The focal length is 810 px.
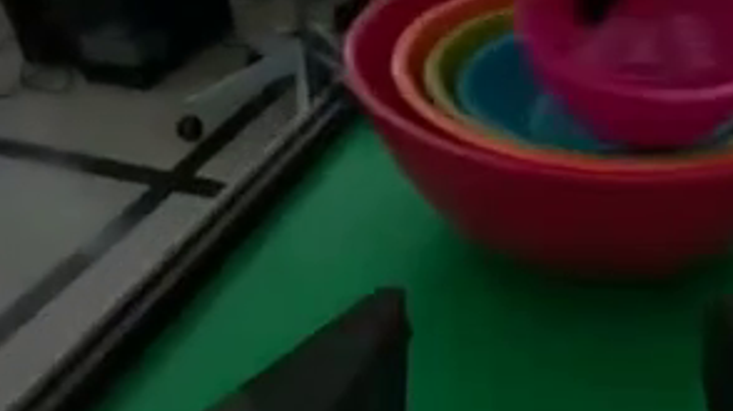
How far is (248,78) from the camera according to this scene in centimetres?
236.6

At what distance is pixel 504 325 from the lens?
396 millimetres

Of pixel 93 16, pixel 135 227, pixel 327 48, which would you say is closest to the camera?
pixel 327 48

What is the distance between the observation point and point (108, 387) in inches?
15.71

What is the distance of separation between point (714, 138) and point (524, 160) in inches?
3.99

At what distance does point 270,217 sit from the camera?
0.49 m

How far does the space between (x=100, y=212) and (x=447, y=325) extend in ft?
5.78

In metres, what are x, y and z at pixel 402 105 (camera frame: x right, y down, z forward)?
(0.019, -0.048, 0.394)

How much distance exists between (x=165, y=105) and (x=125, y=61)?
21.4 centimetres

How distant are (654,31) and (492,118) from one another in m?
0.10

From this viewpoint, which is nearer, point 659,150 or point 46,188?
point 659,150

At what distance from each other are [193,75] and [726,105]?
2.37 metres

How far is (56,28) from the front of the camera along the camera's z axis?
2646mm

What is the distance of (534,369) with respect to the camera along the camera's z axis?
14.55 inches

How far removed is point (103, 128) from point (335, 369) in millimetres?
2413

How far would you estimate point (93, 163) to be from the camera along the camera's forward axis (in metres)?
2.23

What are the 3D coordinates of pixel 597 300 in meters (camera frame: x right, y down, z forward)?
(0.118, 0.048, 0.400)

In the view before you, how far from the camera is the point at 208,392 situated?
389mm

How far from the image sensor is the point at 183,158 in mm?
2196

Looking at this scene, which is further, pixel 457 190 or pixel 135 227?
pixel 135 227

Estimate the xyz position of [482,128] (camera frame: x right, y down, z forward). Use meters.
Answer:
(0.053, -0.035, 0.363)

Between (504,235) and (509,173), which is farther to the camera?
(504,235)

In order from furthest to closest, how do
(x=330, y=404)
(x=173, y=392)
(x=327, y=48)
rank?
(x=327, y=48) > (x=173, y=392) > (x=330, y=404)
